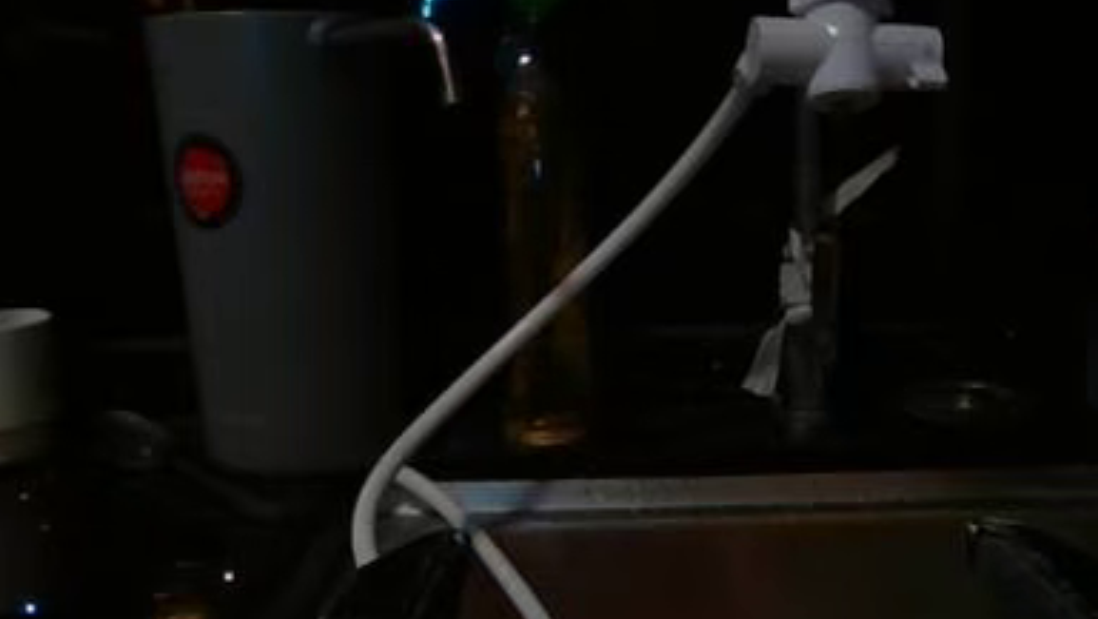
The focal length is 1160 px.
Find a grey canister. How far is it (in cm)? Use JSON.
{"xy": [272, 112], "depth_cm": 56.6}
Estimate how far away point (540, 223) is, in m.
0.644
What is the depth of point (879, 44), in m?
0.488
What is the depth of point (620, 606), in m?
0.645
